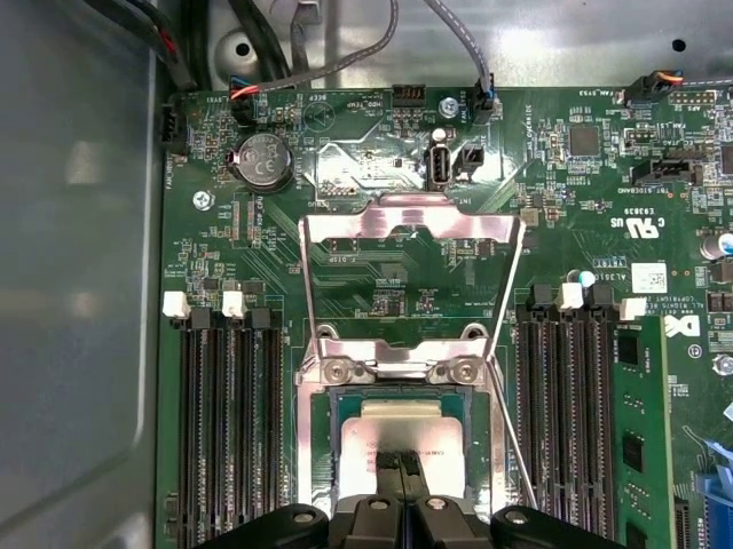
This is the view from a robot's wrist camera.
### Need depth of the cpu cover @ (408, 219) from the camera.
12.0 centimetres

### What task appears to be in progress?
The gripper appears to be installing or removing a computer processor at its socket.

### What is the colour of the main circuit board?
Green

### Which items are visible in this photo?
A circuit board, a processor in its socket, metal retention levers, memory slots, cables, a metal case and a black gripper are visible.

### If I'm looking through this camera, how far away is pixel (499, 408)?
16.4 centimetres

